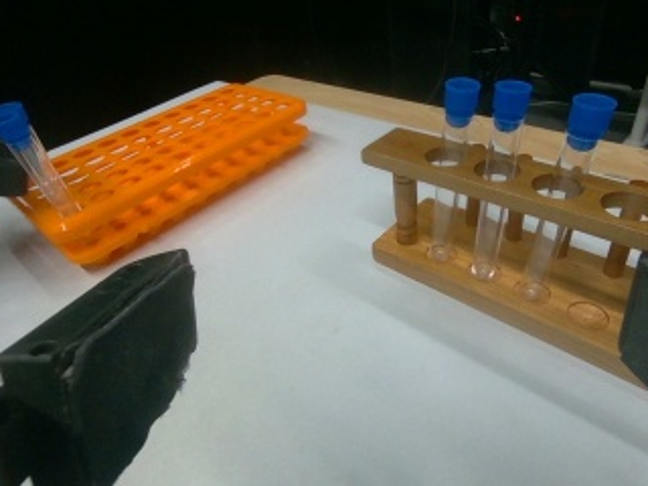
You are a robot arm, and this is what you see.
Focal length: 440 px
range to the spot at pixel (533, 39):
182.5 cm
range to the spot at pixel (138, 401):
7.2 cm
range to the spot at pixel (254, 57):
152.0 cm
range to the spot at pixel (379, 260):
29.7 cm
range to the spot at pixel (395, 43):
153.1 cm
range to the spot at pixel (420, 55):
152.4 cm
